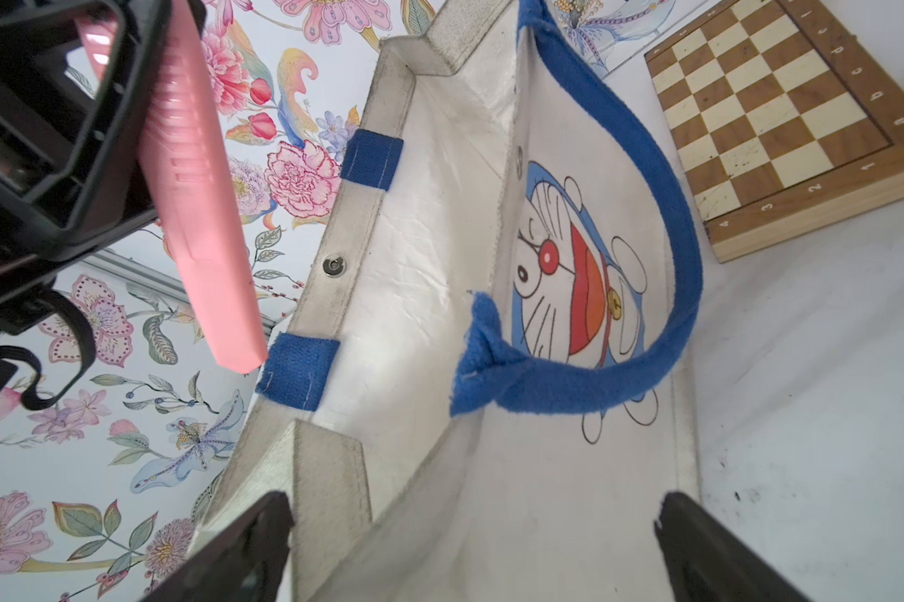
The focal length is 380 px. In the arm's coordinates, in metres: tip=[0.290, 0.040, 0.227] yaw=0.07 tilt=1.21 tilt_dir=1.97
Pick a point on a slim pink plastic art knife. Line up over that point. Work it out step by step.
Slim pink plastic art knife: at (200, 208)
Where the gripper would land: (705, 563)
Offset right in the image ≈ -0.075 m
Offset up in the image ≈ 0.097 m
Image right, in the arm's axes = (cos(yaw), sin(yaw)) = (cos(0.07), sin(0.07)) = (0.998, 0.070)
Image up, in the arm's axes = (-sin(yaw), cos(yaw)) = (-0.070, 0.998)
Move = offset right × image right + offset up × image up = -0.075 × (0.998, 0.070) + 0.097 × (-0.070, 0.998) = (-0.082, 0.092) m
Goal = tip + move = (0.290, 0.040) + (-0.082, 0.092) = (0.208, 0.132) m
Length of the move = √((-0.082)² + 0.092²) = 0.123 m
Lined up before the move (within 0.02 m)? 0.123 ≥ 0.02, so no
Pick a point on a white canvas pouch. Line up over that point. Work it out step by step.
White canvas pouch: at (411, 269)
Where the gripper would land: (705, 563)
Offset right in the image ≈ -0.099 m
Offset up in the image ≈ 0.159 m
Image right, in the arm's axes = (cos(yaw), sin(yaw)) = (cos(0.07), sin(0.07)) = (0.998, 0.070)
Image up, in the arm's axes = (-sin(yaw), cos(yaw)) = (-0.070, 0.998)
Move = offset right × image right + offset up × image up = -0.099 × (0.998, 0.070) + 0.159 × (-0.070, 0.998) = (-0.110, 0.152) m
Goal = tip + move = (0.290, 0.040) + (-0.110, 0.152) = (0.180, 0.192) m
Length of the move = √((-0.110)² + 0.152²) = 0.188 m
Lined up before the move (within 0.02 m)? 0.188 ≥ 0.02, so no
